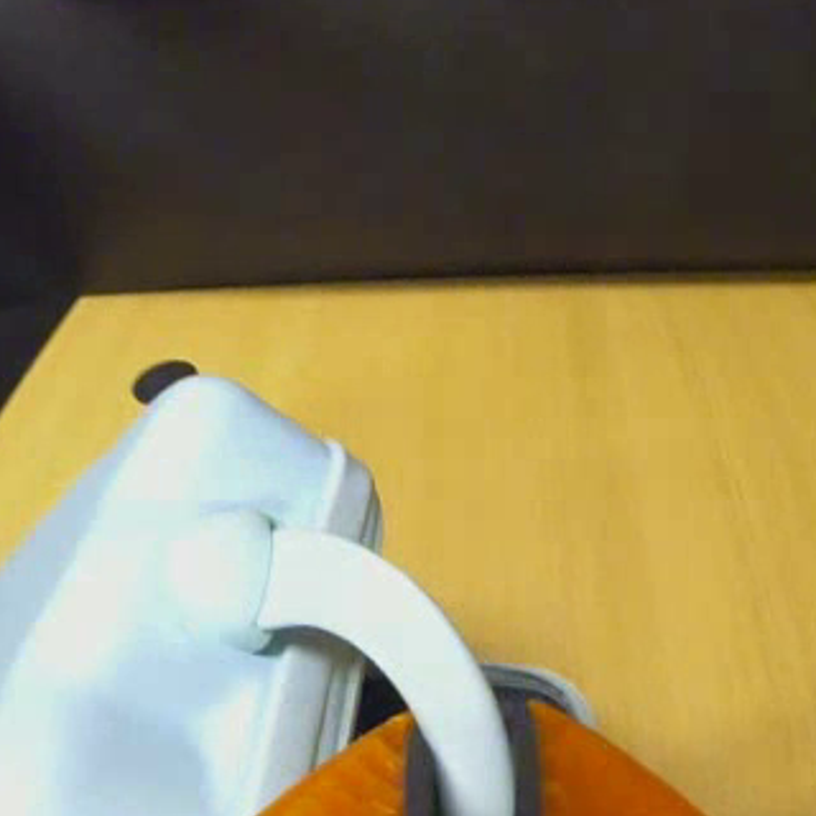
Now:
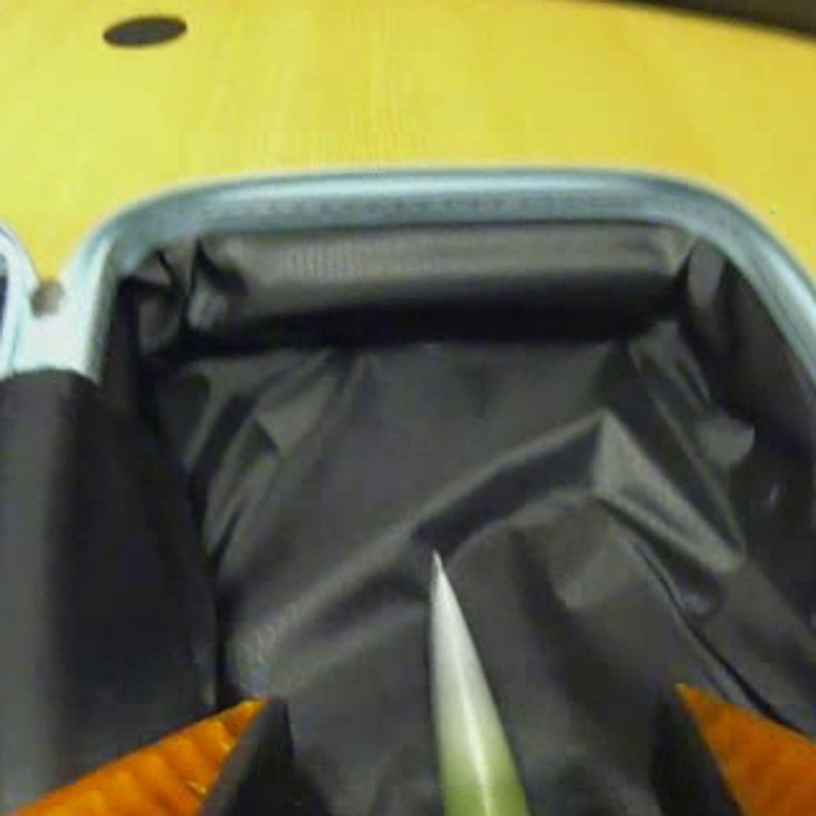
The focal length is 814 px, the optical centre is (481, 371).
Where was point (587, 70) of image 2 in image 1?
[570, 360]
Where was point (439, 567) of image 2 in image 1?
out of view
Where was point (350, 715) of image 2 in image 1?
out of view
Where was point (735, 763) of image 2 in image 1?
on the gripper
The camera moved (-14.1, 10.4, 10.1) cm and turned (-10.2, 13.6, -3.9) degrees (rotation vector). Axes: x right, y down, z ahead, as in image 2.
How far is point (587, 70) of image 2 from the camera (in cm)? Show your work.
In image 1: (570, 360)
Lens distortion: too large to triangulate
Estimated depth ≈ 49.2 cm
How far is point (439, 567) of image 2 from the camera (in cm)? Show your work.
In image 1: out of view, so can't triangulate
Estimated depth ≈ 22.4 cm
